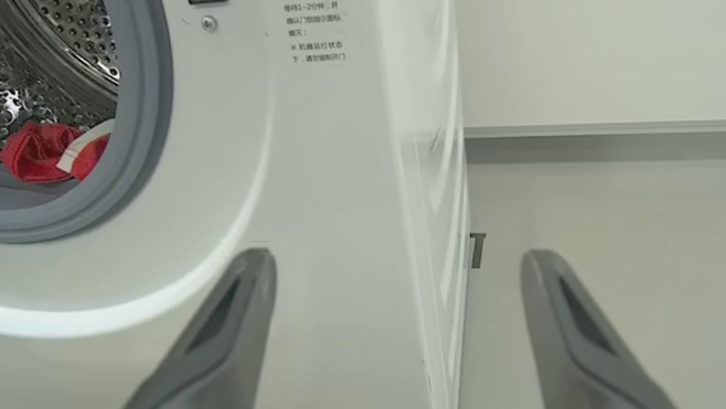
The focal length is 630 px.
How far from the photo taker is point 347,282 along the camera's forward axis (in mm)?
390

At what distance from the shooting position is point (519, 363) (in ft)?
2.14

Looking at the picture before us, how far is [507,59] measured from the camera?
92.1 cm

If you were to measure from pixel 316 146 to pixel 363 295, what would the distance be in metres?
0.10

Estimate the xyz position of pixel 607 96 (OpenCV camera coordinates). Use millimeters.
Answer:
(353, -155, 922)

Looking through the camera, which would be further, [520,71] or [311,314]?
[520,71]

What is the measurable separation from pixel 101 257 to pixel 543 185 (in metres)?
0.71

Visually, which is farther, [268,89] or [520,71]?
[520,71]

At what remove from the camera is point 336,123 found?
336 mm

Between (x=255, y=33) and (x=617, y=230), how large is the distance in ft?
2.14

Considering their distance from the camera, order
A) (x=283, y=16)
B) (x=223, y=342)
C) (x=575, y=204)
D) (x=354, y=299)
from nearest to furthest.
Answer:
1. (x=223, y=342)
2. (x=283, y=16)
3. (x=354, y=299)
4. (x=575, y=204)

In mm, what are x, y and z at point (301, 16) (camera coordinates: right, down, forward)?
(-30, -89, 309)

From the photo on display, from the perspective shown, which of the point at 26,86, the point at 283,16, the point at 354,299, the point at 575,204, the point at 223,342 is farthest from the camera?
the point at 575,204

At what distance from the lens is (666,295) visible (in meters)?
0.71

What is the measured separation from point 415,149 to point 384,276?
0.08 meters

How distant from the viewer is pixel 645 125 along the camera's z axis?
0.94 meters

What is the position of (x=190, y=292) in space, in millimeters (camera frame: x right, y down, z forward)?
(-115, 58, 411)

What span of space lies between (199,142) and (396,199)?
0.12 metres

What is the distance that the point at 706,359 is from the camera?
618 mm

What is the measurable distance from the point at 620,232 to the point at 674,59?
0.26 m

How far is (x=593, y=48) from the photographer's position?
89.4 cm

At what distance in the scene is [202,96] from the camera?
0.36 metres

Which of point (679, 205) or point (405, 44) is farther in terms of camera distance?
point (679, 205)
